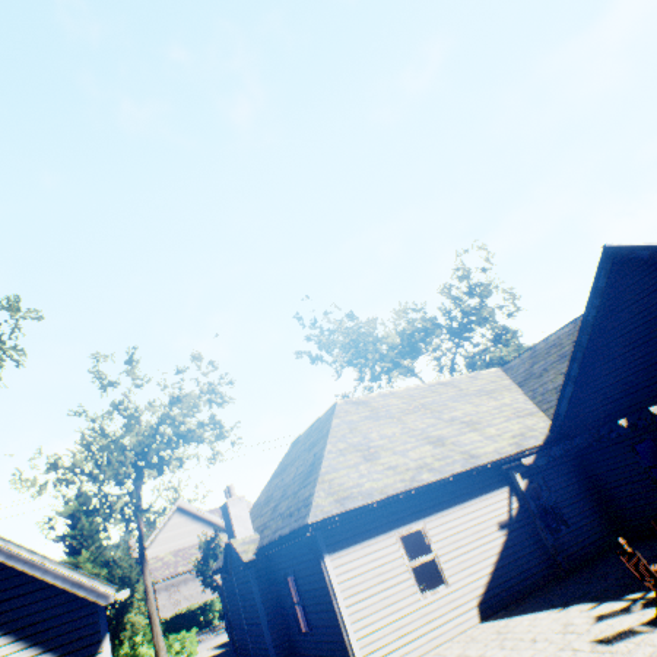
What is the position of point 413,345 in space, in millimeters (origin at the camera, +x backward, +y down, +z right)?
(-43202, 1617, 7622)

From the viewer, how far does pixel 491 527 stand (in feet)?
44.6

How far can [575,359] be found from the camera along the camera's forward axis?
15.6 m

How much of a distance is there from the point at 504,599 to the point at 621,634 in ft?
15.4

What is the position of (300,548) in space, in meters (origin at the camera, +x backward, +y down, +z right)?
(-12.30, 5.80, -0.79)

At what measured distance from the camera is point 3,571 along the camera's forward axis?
8.51 m

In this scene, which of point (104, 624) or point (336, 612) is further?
point (336, 612)

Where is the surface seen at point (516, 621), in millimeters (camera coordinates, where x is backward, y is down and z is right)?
(-11105, 6757, 4269)

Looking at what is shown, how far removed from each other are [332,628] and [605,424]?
34.5 feet

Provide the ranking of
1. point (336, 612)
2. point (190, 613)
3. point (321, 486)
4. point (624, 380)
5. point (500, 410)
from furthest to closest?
1. point (190, 613)
2. point (500, 410)
3. point (624, 380)
4. point (321, 486)
5. point (336, 612)

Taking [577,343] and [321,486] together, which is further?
[577,343]

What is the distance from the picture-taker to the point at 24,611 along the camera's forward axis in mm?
8348

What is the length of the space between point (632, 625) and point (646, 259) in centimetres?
979

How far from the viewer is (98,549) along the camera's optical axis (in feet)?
133

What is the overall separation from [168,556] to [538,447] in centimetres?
4215

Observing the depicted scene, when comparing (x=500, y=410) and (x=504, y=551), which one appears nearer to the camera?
(x=504, y=551)

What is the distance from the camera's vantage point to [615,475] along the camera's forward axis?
15.4 metres

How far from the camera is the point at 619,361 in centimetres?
1494

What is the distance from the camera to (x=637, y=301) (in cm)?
1435

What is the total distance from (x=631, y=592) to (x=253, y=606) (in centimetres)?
992

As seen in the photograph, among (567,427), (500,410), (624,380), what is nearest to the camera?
(624,380)

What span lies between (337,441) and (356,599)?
17.7ft

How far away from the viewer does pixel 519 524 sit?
14051 millimetres
